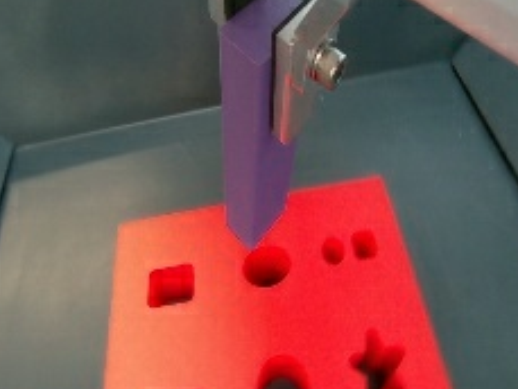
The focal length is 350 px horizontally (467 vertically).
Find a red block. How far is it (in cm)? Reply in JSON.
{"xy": [315, 342], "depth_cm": 24.5}
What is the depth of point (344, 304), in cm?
25.6
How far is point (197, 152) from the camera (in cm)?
39.4
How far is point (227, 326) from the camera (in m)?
0.254
